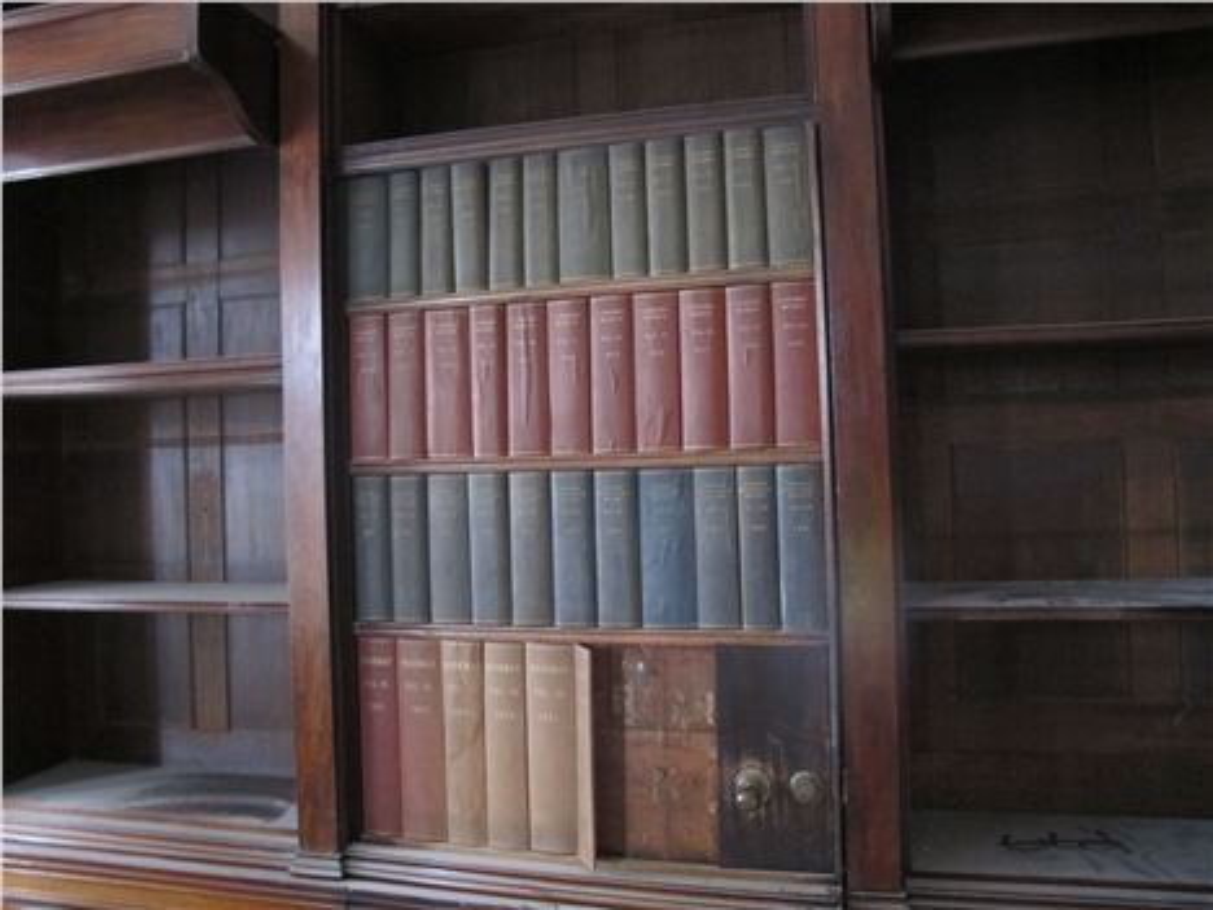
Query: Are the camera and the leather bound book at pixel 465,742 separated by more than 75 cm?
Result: yes
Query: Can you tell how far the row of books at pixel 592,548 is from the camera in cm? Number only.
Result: 171
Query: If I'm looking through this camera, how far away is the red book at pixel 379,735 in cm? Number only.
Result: 178
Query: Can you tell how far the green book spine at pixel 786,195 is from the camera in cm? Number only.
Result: 165
